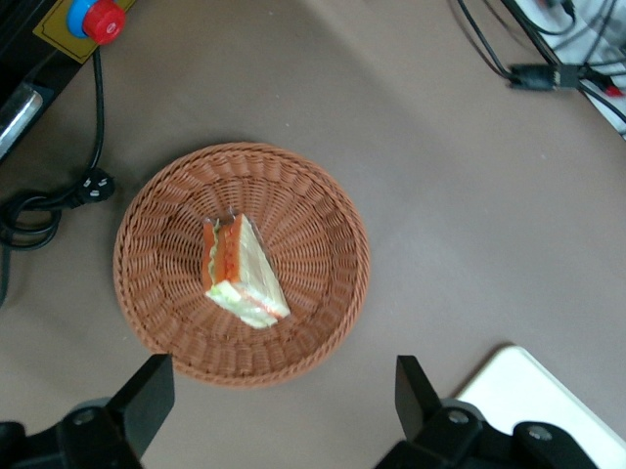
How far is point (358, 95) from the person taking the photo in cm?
48.1

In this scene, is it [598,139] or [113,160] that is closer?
[113,160]

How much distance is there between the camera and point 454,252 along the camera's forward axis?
540mm

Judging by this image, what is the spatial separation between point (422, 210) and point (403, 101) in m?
0.147

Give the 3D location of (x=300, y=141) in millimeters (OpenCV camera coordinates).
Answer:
(-19, -124, 479)

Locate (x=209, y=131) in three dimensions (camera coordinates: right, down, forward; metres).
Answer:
(-0.128, -0.132, 0.459)

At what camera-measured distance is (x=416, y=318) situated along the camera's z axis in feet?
1.797

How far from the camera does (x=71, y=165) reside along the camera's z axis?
440 mm

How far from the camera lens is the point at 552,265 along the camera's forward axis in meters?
0.570

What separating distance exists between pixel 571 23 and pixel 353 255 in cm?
43.3

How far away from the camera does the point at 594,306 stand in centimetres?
59.6

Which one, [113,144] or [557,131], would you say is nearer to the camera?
[113,144]

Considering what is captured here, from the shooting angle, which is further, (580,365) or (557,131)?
(580,365)

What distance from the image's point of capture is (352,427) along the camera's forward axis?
1.844 feet

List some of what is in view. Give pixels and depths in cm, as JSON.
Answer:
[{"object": "sandwich", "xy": [242, 273], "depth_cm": 36.9}, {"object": "round basket", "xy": [323, 323], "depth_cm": 49.0}]

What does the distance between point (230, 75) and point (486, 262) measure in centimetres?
43.1

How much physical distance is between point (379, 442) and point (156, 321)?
0.376 m

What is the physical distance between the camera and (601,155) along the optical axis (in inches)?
21.78
